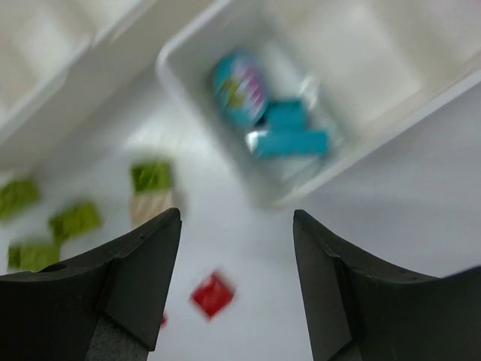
Operator: Under 8 cm from my fingertips to the small red studded plastic brick located at column 214, row 293? Reply YES or NO.
Robot: NO
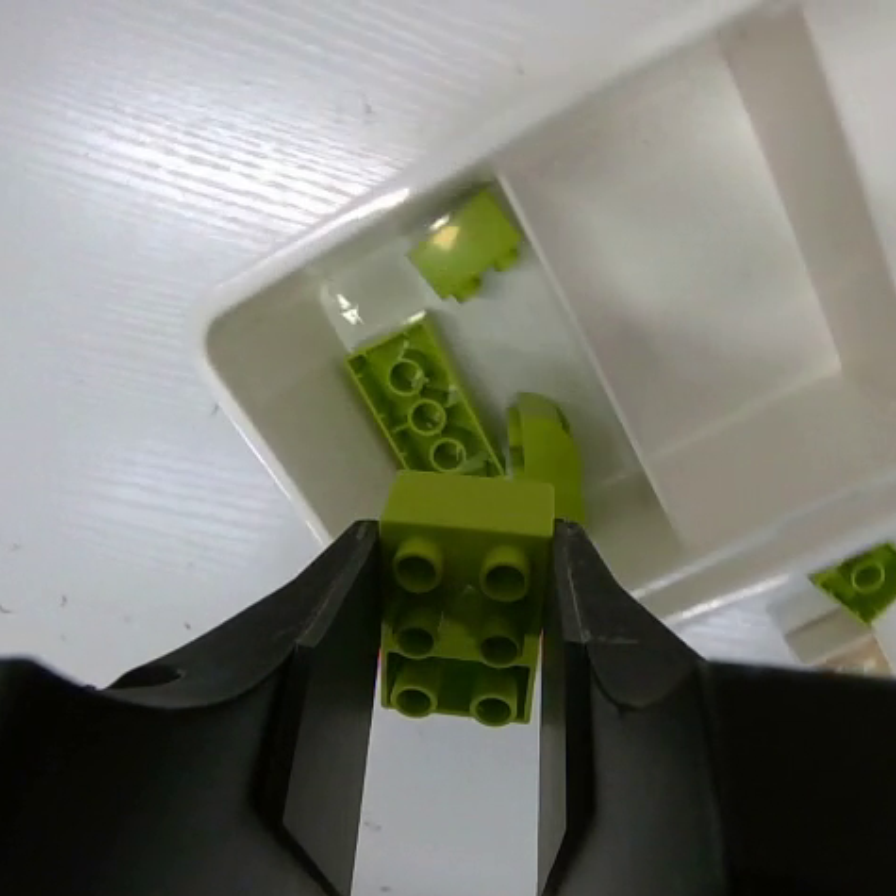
Operator: Under 20 cm from my fingertips to the green lego located at column 472, row 240? Reply YES or NO.
Robot: YES
